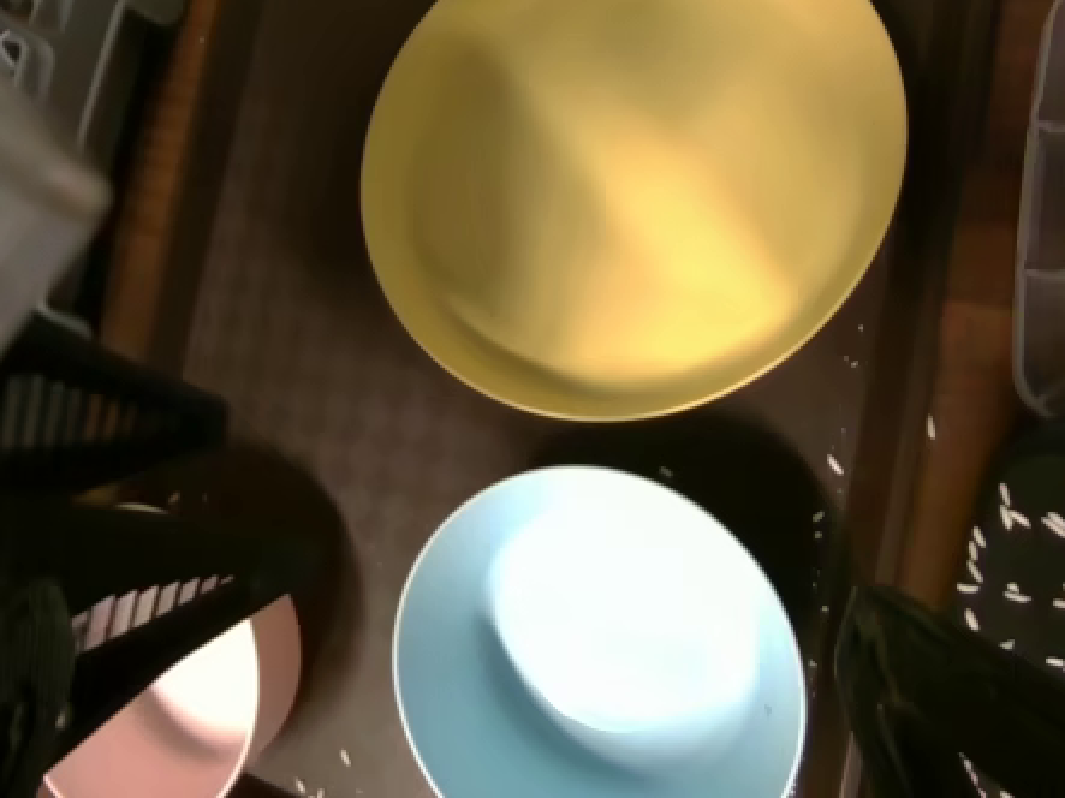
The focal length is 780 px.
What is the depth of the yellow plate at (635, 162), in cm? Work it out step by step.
Actual size ≈ 18.4 cm
Edges: (364, 176), (900, 176)
Size in pixels = 900 − 364 = 536 px
Distance = focal length × actual size / size in pixels = 780 × 18.4 / 536 = 26.8 cm
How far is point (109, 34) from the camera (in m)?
0.354
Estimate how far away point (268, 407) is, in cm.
33.3
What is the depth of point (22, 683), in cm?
8.5
